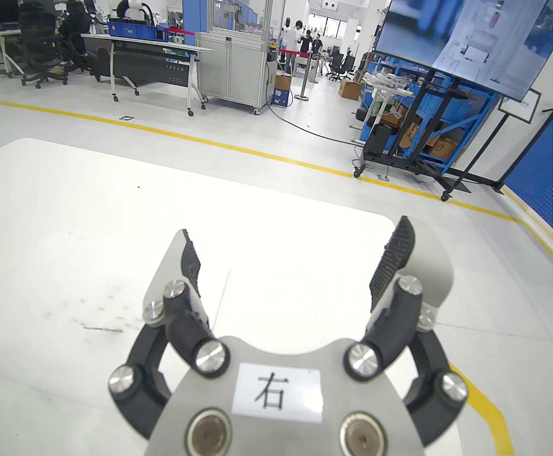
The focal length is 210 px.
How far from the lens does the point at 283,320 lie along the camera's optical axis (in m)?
0.29

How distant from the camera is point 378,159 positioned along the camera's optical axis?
7.667 ft

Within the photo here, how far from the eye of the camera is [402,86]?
2634 millimetres

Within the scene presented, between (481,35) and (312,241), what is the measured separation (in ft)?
7.60

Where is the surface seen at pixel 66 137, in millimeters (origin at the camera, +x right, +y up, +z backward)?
(-2136, 782, -1839)

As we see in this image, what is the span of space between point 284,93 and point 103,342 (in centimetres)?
435.4

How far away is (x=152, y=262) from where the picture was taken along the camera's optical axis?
12.33 inches

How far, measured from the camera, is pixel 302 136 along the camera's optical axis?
2.80 meters

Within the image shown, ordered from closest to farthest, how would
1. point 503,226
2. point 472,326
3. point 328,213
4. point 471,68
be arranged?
point 328,213
point 472,326
point 471,68
point 503,226

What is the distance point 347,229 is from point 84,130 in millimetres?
2850

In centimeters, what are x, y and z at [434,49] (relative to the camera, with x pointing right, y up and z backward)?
(120.7, 132.6, -153.3)

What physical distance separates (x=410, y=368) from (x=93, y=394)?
15.19 inches

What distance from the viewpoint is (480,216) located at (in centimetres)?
199.1

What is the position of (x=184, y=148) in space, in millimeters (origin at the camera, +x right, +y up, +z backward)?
(-975, 692, -2039)

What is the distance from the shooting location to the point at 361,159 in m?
2.26

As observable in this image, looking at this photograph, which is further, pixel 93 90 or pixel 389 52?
pixel 93 90

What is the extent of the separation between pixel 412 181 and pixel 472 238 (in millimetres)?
888

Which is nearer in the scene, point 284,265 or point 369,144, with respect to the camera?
point 284,265

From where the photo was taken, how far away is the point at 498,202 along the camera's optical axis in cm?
231.1

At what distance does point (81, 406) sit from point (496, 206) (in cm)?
335.4

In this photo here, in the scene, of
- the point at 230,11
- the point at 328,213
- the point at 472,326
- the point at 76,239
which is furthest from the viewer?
the point at 230,11

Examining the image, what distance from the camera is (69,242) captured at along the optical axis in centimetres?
30.6

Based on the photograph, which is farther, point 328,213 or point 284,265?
point 328,213
